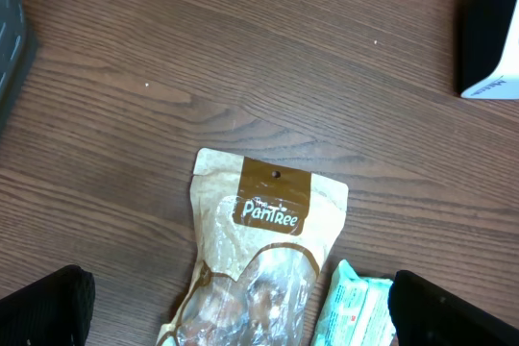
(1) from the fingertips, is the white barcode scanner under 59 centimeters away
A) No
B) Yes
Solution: B)
